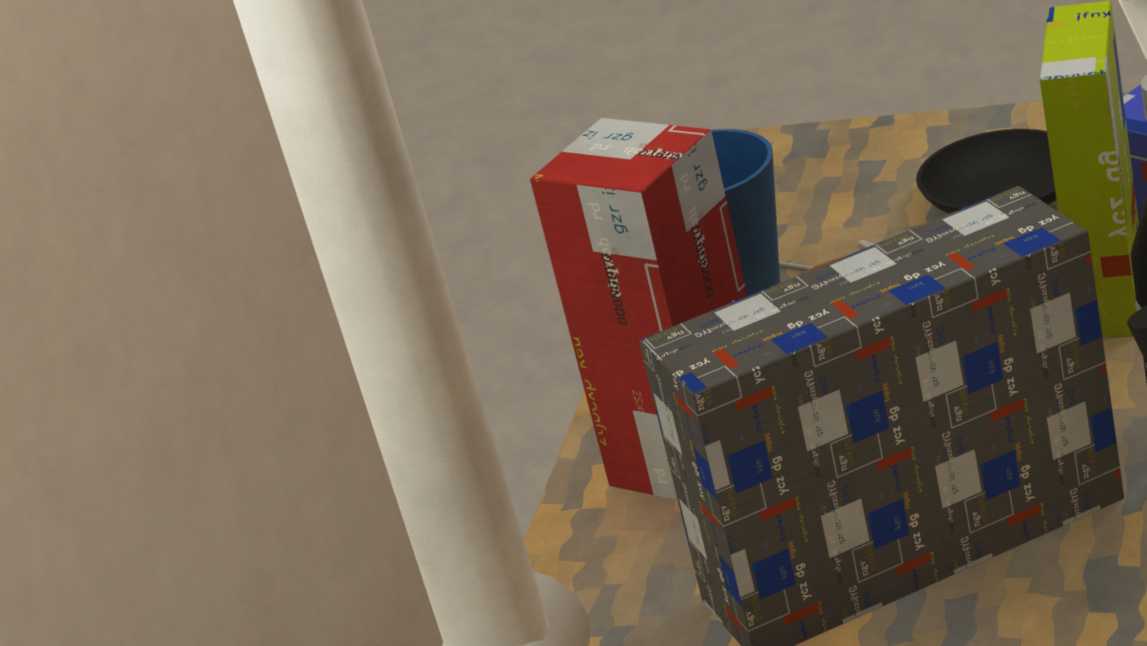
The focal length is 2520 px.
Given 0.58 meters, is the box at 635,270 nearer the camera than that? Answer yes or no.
no

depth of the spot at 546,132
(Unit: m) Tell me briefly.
About 3.89 meters from the camera.

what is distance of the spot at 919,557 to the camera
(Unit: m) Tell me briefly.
About 1.27 meters from the camera.

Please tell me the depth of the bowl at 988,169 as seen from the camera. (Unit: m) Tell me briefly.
1.63 meters or so.

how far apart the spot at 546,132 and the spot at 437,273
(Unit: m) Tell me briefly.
About 2.93 meters, straight-line.

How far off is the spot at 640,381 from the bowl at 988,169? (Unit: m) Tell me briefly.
0.38 meters or so.

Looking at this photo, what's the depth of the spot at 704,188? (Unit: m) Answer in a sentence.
It's roughly 1.33 meters from the lens.

